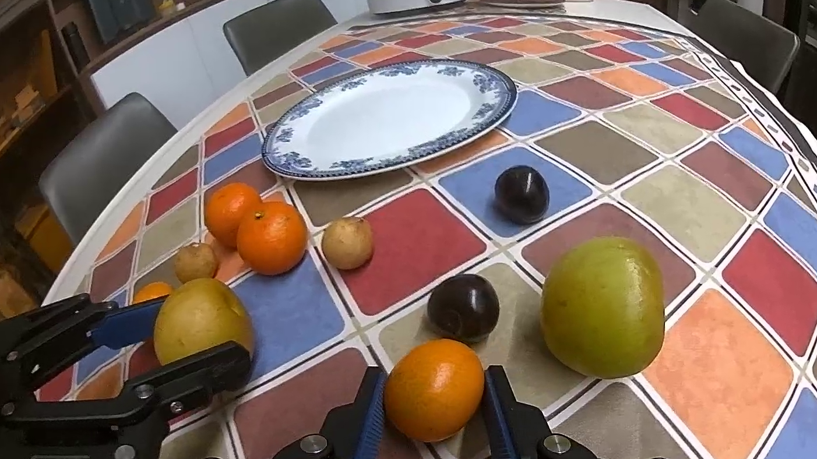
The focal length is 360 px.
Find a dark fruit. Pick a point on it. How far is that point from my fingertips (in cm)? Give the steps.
Where the fingertips would meet: pixel (436, 379), depth ≈ 12.9 cm
Dark fruit: pixel (462, 303), depth ≈ 13.1 cm
Forward = object depth - fingertip depth = 13.1 - 12.9 = 0.2 cm
Right of the fingertips ≈ 0.9 cm
Down from the fingertips ≈ -2.8 cm
Total distance = √(forward² + right² + down²) = √(0.2² + 0.9² + (-2.8)²) = 2.9 cm
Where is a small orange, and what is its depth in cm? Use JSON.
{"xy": [433, 392], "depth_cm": 10.1}
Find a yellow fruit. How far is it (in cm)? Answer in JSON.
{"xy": [601, 295], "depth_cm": 9.9}
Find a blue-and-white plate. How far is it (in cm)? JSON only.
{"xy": [400, 113], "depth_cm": 27.7}
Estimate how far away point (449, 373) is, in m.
0.103
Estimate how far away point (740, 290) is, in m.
0.132
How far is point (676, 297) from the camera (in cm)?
13.9
